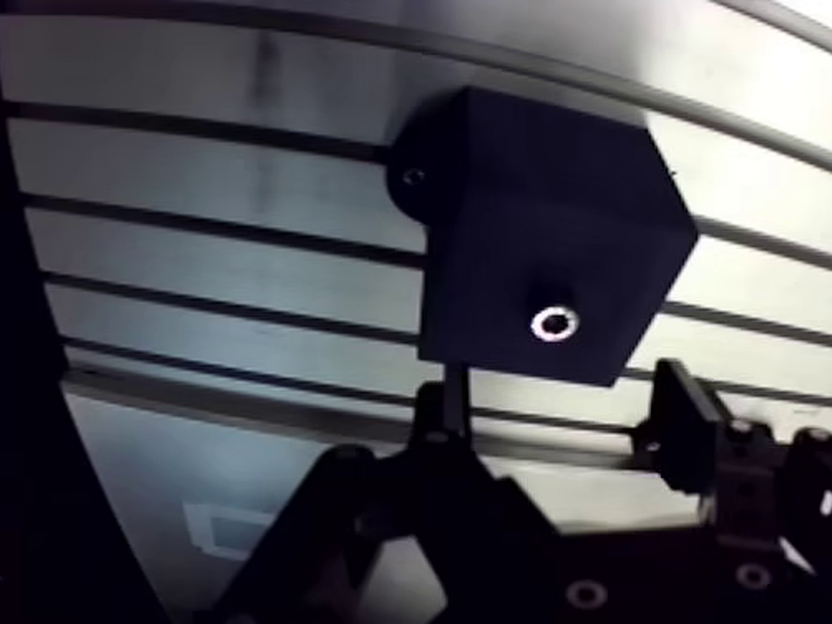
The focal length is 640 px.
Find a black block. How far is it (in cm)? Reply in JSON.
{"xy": [535, 185], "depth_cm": 18.5}
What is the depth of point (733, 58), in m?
0.209
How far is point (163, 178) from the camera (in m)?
0.249
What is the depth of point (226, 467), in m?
0.382
